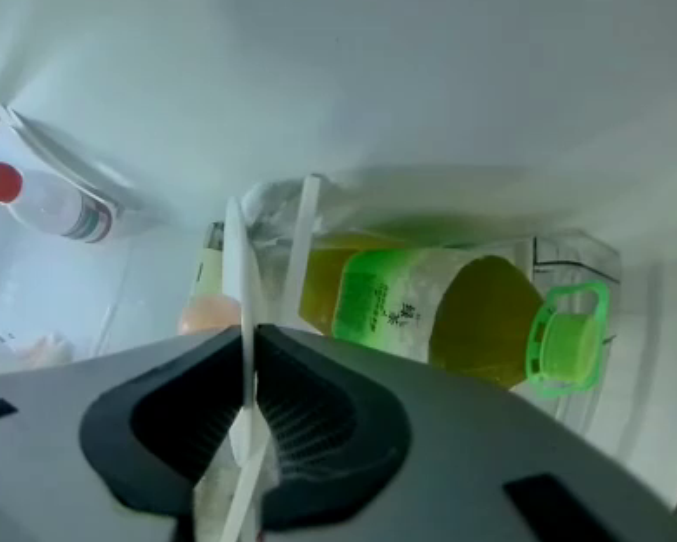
| the surface at (405, 176) observed depth | 12.5 centimeters |
| the green bottle at (446, 315) range from camera | 14.6 centimeters |
| the surface at (153, 148) range from camera | 11.1 centimeters |
